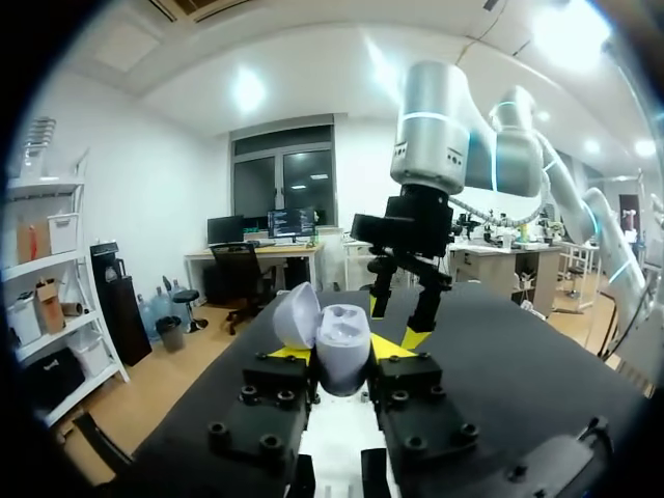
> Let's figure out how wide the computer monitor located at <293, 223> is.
331 millimeters.
